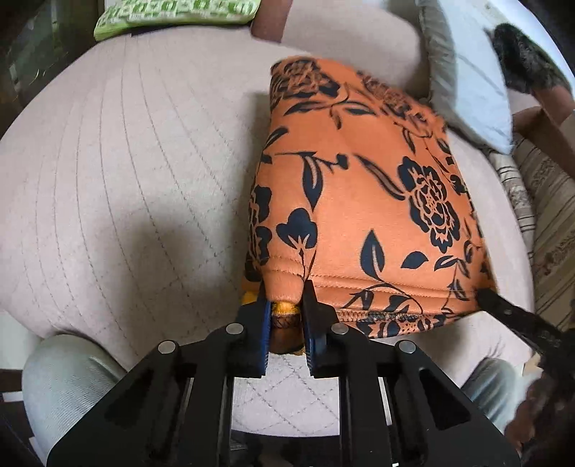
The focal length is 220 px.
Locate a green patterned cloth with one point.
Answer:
[172, 14]

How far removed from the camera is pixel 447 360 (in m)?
0.175

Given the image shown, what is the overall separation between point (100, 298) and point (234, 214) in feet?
0.448

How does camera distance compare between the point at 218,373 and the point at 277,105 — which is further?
the point at 277,105

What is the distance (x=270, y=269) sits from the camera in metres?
0.111

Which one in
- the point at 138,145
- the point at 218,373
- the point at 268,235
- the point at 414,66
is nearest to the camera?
the point at 218,373

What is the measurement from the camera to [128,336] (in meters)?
0.123

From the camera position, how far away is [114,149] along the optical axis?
179mm

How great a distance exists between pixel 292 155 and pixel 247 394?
0.572 ft

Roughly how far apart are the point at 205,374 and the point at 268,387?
11.3cm

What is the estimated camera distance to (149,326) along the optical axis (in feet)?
0.431

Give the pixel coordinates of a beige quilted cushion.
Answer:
(119, 179)

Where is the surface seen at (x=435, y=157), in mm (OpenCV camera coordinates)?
(175, -92, 204)

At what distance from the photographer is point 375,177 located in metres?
0.153

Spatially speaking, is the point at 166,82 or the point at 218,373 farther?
the point at 166,82

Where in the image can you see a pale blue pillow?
(467, 83)

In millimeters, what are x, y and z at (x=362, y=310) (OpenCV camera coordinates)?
(49, 47, 129)

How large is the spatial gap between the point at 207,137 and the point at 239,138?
0.035m

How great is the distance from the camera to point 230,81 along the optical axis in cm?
26.8

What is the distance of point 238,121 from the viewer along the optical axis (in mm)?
232
